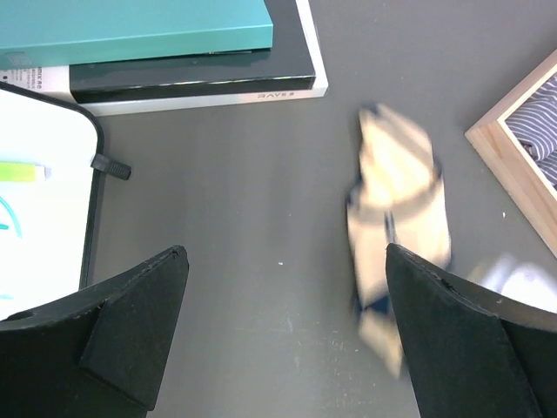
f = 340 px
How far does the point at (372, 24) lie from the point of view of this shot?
About 388 mm

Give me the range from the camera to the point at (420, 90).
About 394 mm

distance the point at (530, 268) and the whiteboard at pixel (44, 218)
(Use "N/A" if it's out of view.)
About 507 mm

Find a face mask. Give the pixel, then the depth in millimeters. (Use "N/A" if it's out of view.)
N/A

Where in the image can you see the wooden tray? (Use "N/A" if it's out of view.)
(509, 165)

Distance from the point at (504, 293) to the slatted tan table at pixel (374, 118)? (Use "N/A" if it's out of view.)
N/A

